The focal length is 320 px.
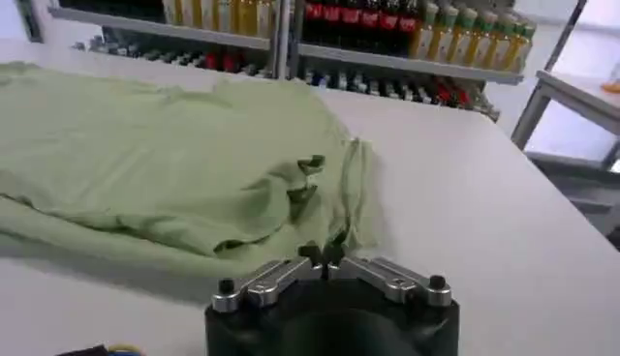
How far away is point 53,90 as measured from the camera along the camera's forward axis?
452 mm

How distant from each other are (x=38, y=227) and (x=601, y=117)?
1175 millimetres

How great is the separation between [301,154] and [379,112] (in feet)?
0.749

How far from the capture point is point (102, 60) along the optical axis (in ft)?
1.950

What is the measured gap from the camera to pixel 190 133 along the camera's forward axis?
1.306 ft

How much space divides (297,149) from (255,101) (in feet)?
0.515

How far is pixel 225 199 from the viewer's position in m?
0.279

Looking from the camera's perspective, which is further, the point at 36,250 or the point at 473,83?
the point at 473,83

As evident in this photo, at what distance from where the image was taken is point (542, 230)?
1.095 ft

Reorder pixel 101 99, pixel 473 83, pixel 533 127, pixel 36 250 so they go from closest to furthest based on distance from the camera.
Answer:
pixel 36 250 < pixel 101 99 < pixel 533 127 < pixel 473 83

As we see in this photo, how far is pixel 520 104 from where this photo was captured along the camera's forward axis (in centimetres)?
177.0

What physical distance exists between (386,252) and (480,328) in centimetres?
8.7

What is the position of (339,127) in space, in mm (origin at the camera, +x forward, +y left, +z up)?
(465, -37, 83)

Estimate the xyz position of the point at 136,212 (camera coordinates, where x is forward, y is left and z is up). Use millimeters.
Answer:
(265, 148, -23)

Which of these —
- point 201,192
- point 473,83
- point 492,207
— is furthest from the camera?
point 473,83

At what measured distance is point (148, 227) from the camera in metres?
0.238

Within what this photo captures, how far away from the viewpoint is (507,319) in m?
0.236

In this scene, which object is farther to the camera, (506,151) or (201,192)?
(506,151)

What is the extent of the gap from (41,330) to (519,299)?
330 mm

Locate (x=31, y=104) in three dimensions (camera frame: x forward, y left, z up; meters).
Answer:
(0.413, 0.368, 0.103)

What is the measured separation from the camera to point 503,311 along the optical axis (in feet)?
0.791

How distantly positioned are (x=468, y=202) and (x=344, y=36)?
1.071 metres

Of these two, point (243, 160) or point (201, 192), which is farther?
point (243, 160)
